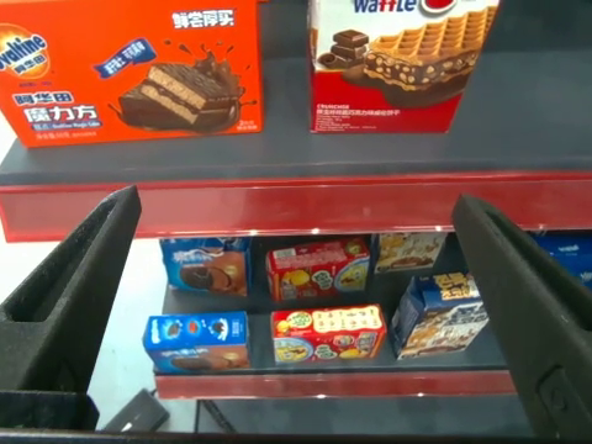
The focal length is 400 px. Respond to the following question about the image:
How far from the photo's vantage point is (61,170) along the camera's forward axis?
0.247 meters

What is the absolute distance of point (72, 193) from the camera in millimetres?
246

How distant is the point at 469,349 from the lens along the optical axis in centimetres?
55.4

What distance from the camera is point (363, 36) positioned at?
226mm

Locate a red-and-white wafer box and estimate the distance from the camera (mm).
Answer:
(400, 62), 239 mm

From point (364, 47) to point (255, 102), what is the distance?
70 millimetres

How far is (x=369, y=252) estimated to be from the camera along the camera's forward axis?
57.8cm

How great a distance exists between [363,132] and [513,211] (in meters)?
0.108

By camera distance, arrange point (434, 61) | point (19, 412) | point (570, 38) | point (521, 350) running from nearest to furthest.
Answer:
point (19, 412), point (521, 350), point (434, 61), point (570, 38)

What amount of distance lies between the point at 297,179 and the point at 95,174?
12.7 centimetres

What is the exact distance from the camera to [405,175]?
25.9 centimetres

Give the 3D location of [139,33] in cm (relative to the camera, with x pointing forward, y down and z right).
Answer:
(21.2, -10.0, -8.3)

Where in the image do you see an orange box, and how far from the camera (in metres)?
(104, 68), 0.223 metres

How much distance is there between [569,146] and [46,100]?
1.088ft

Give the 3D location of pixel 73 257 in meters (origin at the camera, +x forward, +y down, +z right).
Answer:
(0.093, 0.008, -0.053)

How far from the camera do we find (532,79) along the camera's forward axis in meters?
0.332

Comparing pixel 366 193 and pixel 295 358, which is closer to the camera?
pixel 366 193

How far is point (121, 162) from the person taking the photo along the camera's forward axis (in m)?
0.252

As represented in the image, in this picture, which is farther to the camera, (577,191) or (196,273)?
(196,273)
